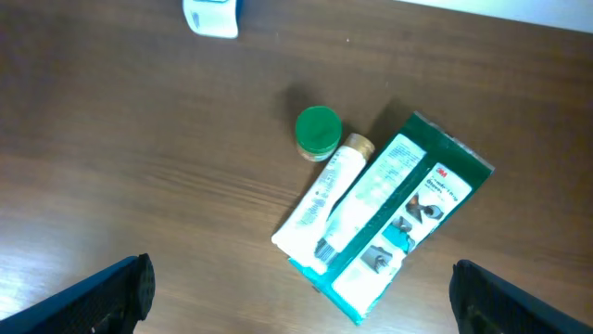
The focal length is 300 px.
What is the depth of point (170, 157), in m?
0.509
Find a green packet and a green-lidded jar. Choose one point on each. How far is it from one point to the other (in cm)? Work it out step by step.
Green packet: at (427, 173), depth ≈ 43.6 cm
Green-lidded jar: at (318, 131), depth ≈ 42.8 cm
Difference in the image plane ≈ 17.1 cm
Depth difference = 43.6 - 42.8 = 0.8 cm
Total distance = √(difference in the image plane² + depth difference²) = √(17.1² + 0.8²) = 17.1 cm
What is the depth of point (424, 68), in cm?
54.0
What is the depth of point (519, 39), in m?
0.550
